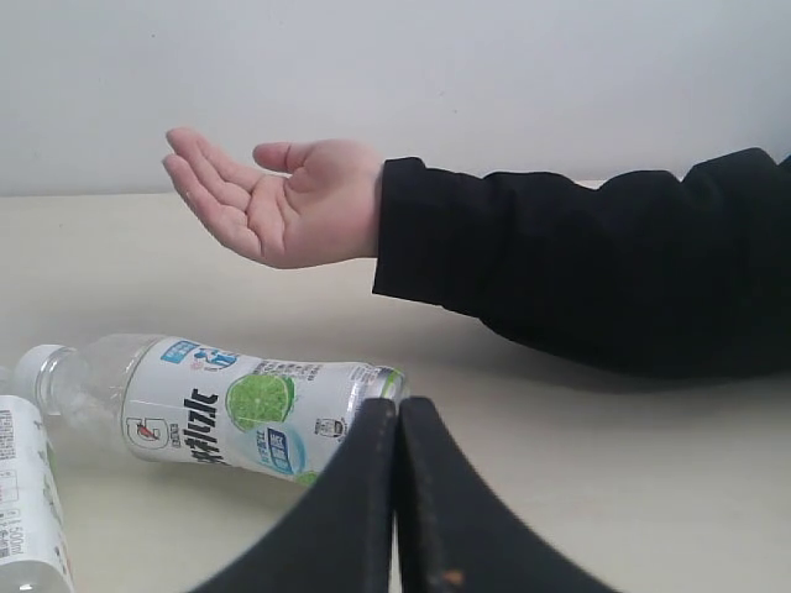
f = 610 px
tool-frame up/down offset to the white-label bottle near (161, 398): 4 in down
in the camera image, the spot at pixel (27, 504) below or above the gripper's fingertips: below
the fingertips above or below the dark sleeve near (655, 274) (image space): below
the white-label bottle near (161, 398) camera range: 12 in
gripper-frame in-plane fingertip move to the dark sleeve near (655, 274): 6 in to the right, 2 in down
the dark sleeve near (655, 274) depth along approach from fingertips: 8 in
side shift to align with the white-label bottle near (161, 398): 5 in to the left
